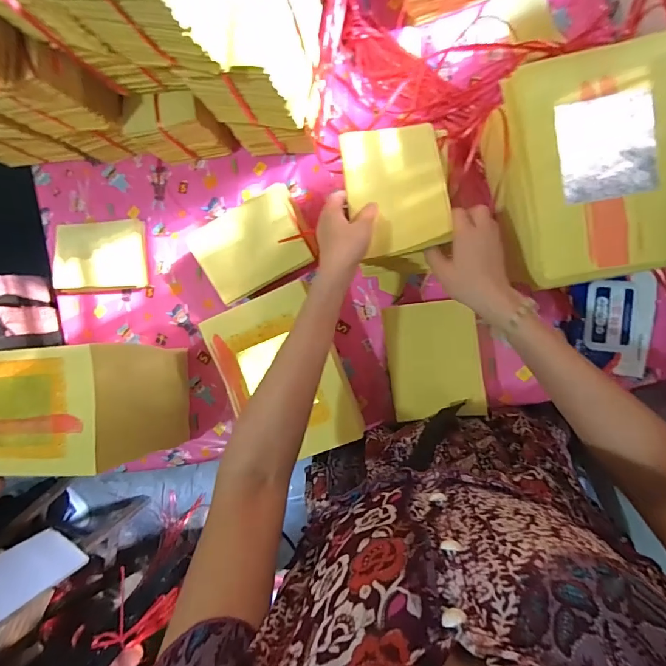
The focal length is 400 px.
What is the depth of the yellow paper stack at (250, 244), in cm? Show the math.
Opposite edges: (203, 271), (300, 219)
Physical size ≈ 16.6 cm
Size in pixels = √((300 - 203)² + (271 - 219)²) = 110 px
Distance = focal length · physical size / size in pixels = 400 · 16.6 / 110 = 60.4 cm
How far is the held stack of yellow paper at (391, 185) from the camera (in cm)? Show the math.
Opposite edges: (387, 128), (405, 255)
Physical size ≈ 15.8 cm
Size in pixels = √((405 - 387)² + (255 - 128)²) = 128 px
Distance = focal length · physical size / size in pixels = 400 · 15.8 / 128 = 49.4 cm
